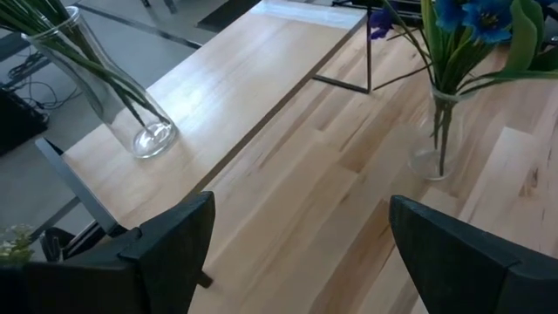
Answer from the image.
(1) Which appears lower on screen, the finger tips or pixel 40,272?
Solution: pixel 40,272
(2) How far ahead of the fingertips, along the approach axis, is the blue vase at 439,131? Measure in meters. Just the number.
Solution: 0.224
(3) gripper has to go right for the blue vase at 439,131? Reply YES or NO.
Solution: YES
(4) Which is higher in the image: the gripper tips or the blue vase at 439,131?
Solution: the blue vase at 439,131
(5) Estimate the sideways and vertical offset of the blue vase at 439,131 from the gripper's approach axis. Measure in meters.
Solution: right: 0.175, then down: 0.026
